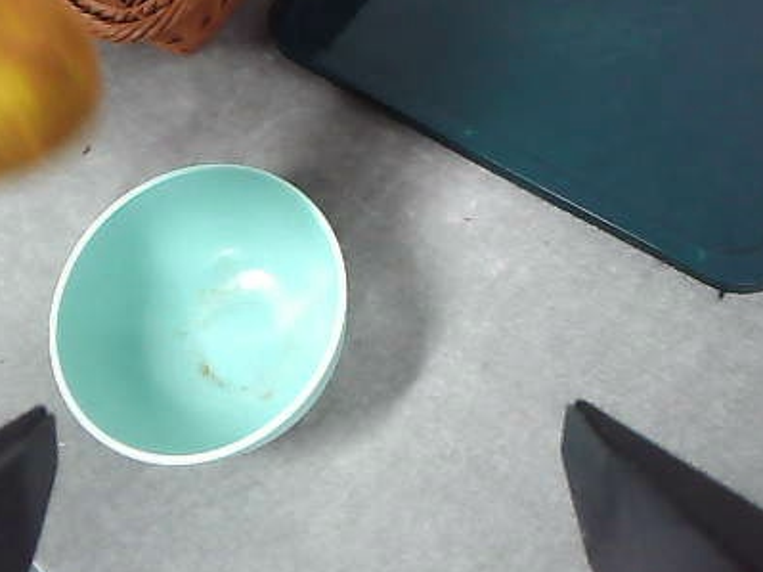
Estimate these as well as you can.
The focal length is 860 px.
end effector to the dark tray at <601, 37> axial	29.2 cm
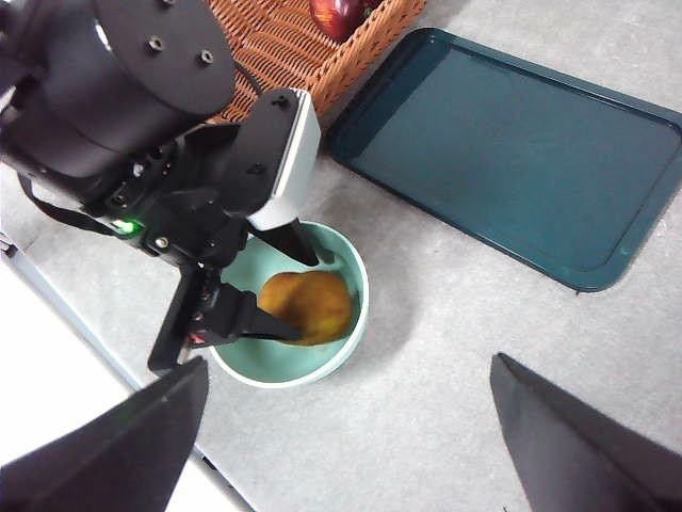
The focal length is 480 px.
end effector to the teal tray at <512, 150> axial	29.2 cm
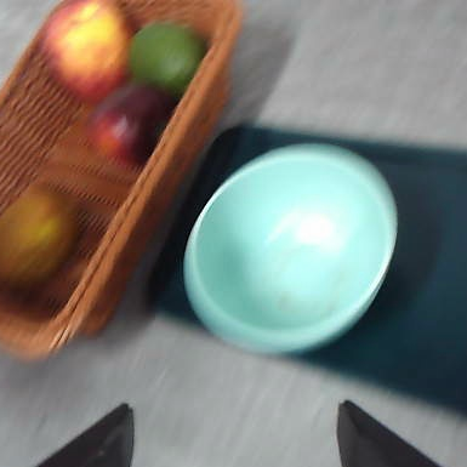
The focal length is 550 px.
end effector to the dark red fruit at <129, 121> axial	30.7 cm
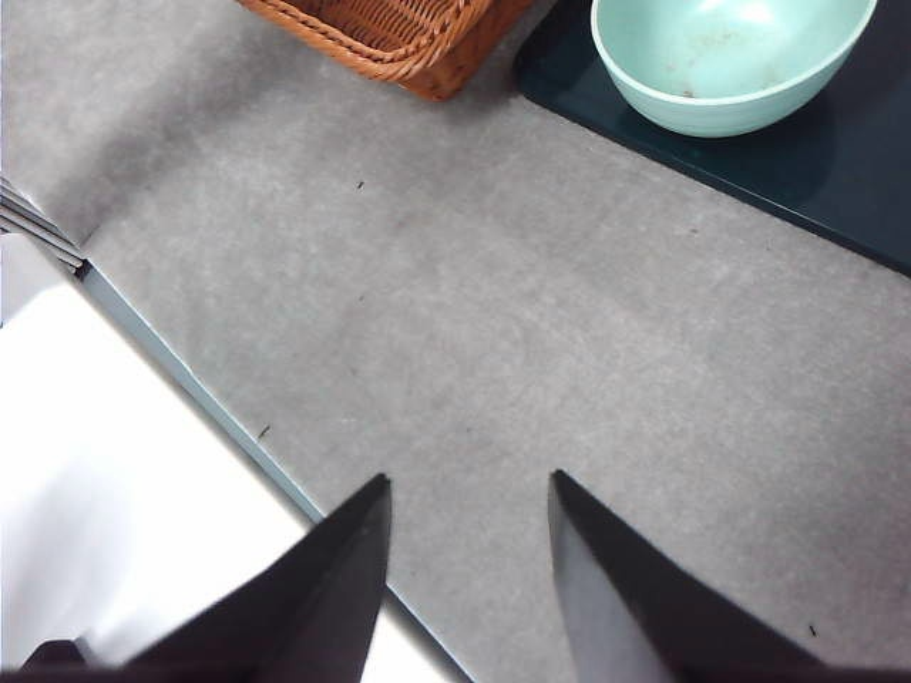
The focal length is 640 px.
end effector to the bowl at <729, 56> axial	26.5 cm
